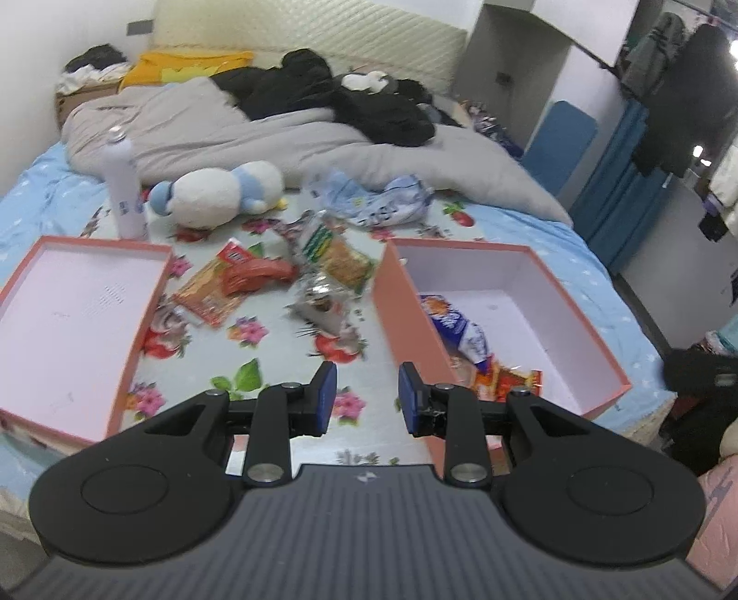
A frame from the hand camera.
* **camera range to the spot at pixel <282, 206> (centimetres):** 69.7
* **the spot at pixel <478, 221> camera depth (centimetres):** 88.1
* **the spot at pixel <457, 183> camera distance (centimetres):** 89.7
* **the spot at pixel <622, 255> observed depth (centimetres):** 197.7
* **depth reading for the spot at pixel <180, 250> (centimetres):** 55.4
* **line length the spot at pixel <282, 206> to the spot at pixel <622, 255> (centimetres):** 238.8
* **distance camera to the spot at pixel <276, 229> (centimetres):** 58.5
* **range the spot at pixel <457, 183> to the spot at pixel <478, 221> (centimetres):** 11.9
